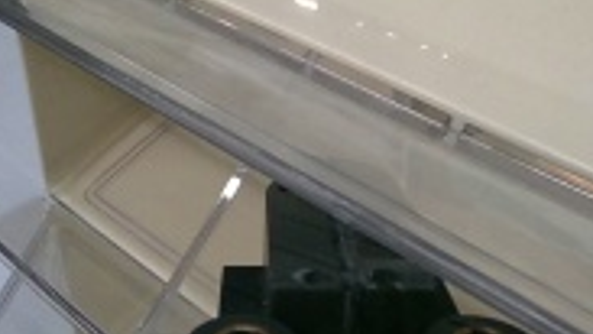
**Question:** Length of the straight line joining the spot at pixel [555, 63] and the spot at pixel [490, 147], in inches?
**Answer:** around 1.0 inches

**Question:** Please tell me the depth of the spot at pixel [374, 50] as seen from the camera. Use inches.
**Answer:** around 6.6 inches

**Question:** Say the depth of the spot at pixel [555, 63]. Use inches.
**Answer:** around 6.3 inches

**Question:** how far away is the spot at pixel [490, 147] from the camera in this shot
Use inches.
**Answer:** around 6.0 inches

